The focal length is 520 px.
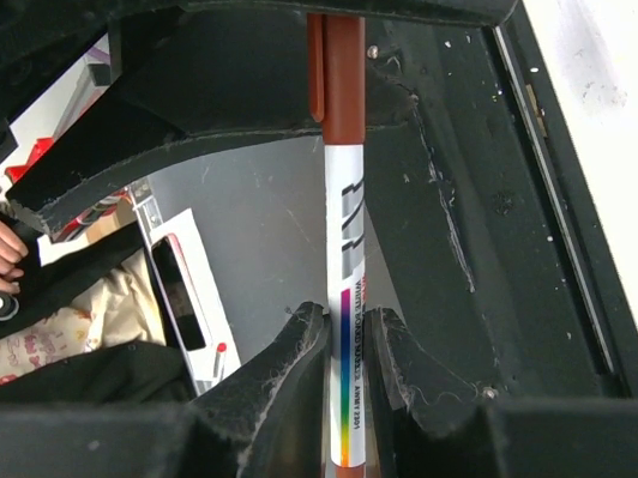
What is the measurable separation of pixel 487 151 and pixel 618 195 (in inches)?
3.09

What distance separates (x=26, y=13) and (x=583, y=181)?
0.851 feet

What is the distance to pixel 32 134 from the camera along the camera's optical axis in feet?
3.024

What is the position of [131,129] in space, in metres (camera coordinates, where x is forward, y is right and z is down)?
(0.144, -0.050, -0.029)

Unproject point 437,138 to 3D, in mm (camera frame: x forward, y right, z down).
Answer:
(328, 76, -64)

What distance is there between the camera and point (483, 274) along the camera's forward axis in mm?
324

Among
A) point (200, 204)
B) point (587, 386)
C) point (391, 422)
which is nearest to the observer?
point (391, 422)

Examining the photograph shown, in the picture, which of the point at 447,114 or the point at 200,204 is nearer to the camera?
the point at 447,114

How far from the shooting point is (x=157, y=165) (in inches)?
6.21

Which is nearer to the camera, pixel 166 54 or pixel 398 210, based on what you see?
pixel 166 54

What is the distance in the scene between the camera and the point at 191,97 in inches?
5.93

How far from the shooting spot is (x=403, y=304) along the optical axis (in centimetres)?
38.6

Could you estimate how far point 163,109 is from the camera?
147 mm

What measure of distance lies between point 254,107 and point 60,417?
133 millimetres

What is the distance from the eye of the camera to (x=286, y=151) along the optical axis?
1.486ft

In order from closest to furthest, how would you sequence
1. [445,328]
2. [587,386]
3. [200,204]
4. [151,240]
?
[587,386] < [445,328] < [200,204] < [151,240]

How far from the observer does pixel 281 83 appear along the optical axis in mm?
160

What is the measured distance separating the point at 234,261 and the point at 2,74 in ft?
1.528

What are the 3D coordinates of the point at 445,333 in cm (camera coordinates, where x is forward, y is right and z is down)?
(36.0, 8.9, 6.7)

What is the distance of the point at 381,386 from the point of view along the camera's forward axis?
85mm

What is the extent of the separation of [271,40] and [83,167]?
68 millimetres

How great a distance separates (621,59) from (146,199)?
0.607m

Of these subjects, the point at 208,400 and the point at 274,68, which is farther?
the point at 274,68
